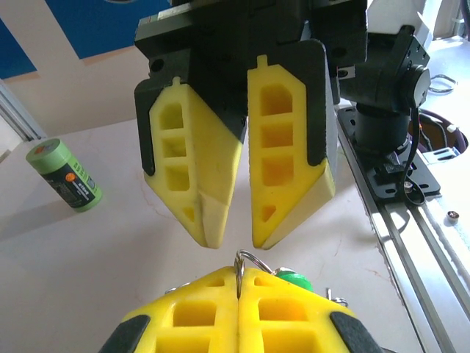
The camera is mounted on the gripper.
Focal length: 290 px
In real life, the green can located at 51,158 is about 11.4 cm long.
